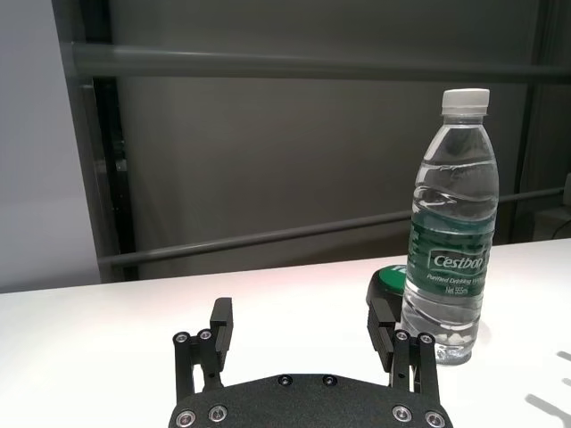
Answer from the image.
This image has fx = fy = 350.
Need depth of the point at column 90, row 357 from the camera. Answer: 31.1 cm
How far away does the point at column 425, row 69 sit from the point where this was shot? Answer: 75.6 cm
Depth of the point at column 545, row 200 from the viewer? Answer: 118.4 cm
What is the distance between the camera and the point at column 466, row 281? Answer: 27.4 cm
